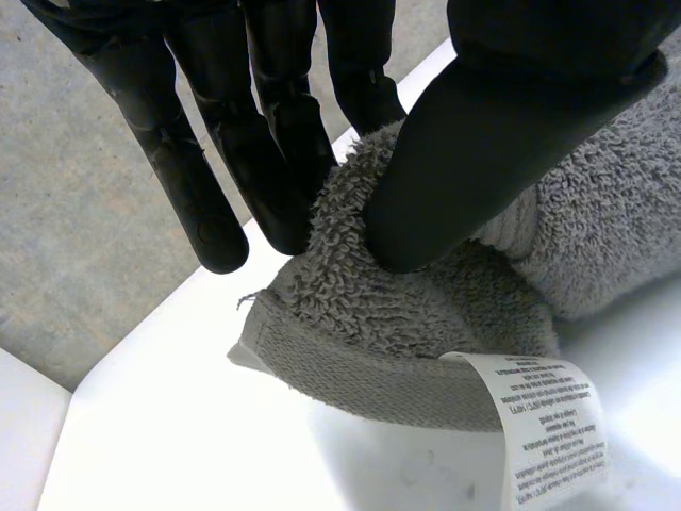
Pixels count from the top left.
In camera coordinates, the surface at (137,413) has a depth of 447 mm.
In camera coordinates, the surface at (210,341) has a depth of 473 mm.
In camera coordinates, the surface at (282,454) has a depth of 284 mm.
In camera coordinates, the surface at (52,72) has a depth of 553 mm.
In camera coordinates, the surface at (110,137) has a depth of 596 mm.
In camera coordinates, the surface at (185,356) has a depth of 482 mm.
